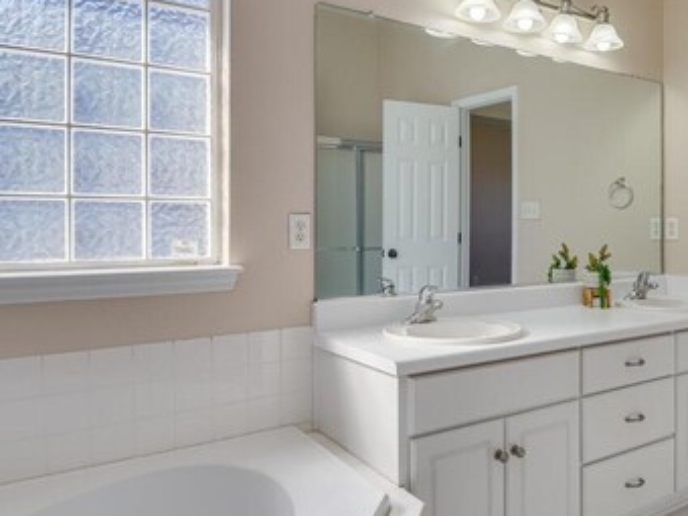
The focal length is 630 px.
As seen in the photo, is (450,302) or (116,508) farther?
(450,302)

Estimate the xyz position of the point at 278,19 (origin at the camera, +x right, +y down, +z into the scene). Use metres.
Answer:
(-0.20, -0.76, 2.04)

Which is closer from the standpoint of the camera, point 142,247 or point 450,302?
point 142,247

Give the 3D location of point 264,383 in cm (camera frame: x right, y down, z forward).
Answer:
(-24, 39, 209)

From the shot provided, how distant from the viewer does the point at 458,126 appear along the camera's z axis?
94.9 inches

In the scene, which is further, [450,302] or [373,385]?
[450,302]

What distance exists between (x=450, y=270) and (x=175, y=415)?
3.50 feet

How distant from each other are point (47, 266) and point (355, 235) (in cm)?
90

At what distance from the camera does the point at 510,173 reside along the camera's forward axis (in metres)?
2.52

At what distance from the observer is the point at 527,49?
8.35 ft

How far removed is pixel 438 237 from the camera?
237 cm

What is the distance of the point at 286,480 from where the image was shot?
1.70 metres

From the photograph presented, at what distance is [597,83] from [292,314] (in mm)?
1775

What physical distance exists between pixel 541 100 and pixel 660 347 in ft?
3.75

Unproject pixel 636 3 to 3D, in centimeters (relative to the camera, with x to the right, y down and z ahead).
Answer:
(141, -124, 280)

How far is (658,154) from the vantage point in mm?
2942

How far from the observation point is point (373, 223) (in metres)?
2.24

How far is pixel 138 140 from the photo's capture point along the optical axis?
1991 millimetres

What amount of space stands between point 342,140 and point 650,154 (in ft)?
5.58

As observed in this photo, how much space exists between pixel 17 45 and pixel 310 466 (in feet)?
4.49

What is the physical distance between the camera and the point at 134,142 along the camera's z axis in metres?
1.99
